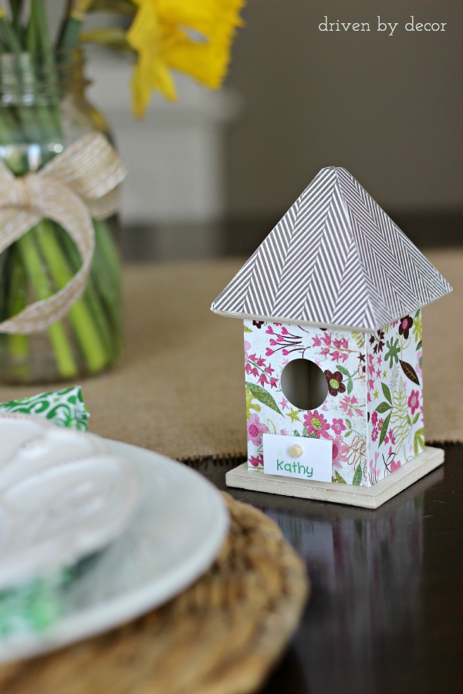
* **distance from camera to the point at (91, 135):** 69.6 cm
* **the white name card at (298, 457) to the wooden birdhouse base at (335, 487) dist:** 1.9 cm
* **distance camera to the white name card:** 54.1 cm
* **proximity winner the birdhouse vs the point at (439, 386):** the birdhouse
